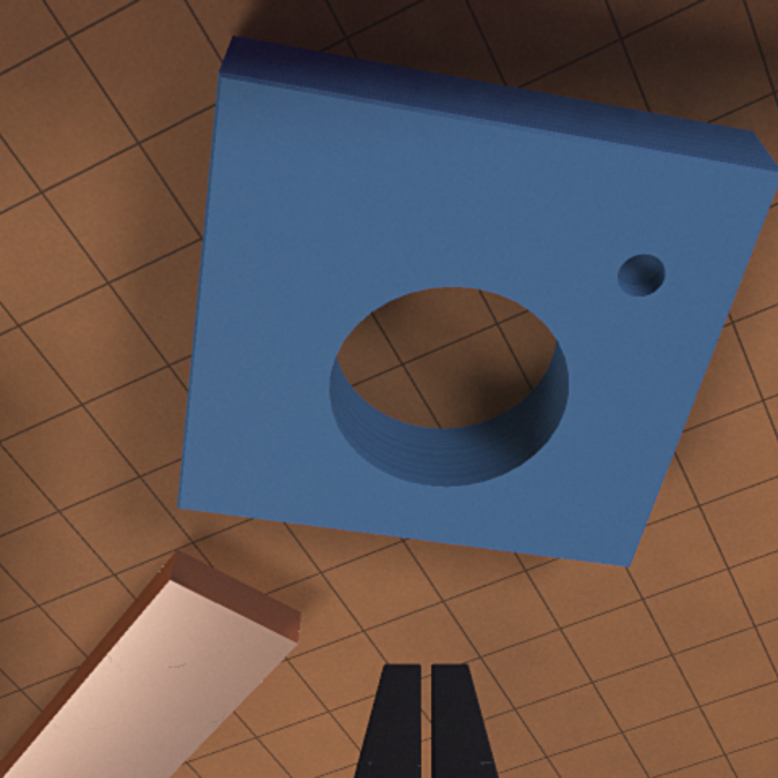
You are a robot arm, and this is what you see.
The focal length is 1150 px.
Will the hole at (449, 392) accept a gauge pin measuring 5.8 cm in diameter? no
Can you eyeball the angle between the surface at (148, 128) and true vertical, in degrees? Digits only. 90
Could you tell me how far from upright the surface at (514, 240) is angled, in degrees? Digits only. 90
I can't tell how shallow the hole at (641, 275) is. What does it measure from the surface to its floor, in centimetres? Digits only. 0.4
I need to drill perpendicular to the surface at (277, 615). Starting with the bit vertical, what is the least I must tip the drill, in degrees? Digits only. 90
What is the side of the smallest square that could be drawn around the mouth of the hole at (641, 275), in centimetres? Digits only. 0.7
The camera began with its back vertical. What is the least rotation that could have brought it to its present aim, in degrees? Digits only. 56
